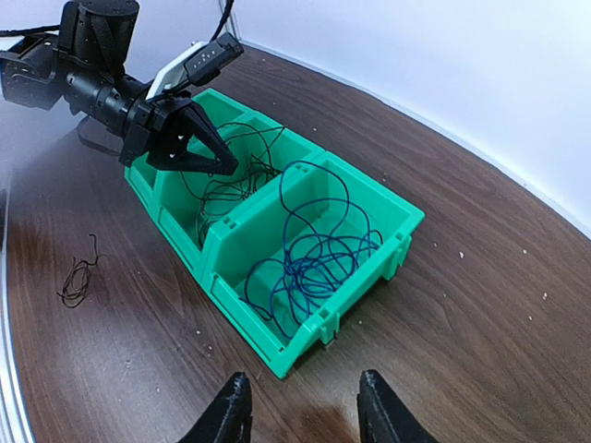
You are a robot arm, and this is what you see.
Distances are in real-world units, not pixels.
How far apart, point to point, are pixel (x=424, y=411) and pixel (x=208, y=14)?
About 96.5 cm, straight-line.

Which is the more distant of pixel (x=300, y=395) and pixel (x=189, y=265)?
Probably pixel (x=189, y=265).

Looking at this photo, is pixel (x=208, y=14) farther from the camera than pixel (x=376, y=204)?
yes

What's the depth to pixel (x=414, y=390)?
Roughly 23.8 cm from the viewpoint.

camera to pixel (x=424, y=411) distance pls
Approximately 22.5 cm.

Using depth, how far is pixel (x=150, y=15) from pixel (x=376, y=204)?
Straight line: 75.6 cm.

